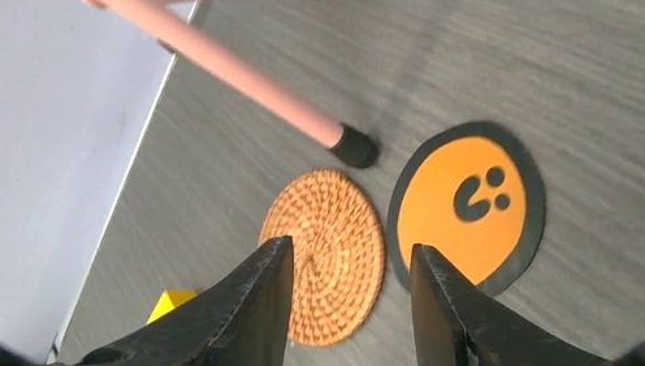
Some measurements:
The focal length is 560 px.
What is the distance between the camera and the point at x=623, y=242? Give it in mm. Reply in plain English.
I'd estimate 213mm.
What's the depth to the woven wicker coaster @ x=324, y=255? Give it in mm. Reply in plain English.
The depth is 315mm.
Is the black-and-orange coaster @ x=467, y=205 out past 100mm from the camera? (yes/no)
yes
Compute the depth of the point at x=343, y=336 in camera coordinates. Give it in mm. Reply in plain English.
The depth is 299mm.
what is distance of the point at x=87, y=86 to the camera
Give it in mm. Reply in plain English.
Looks like 513mm.
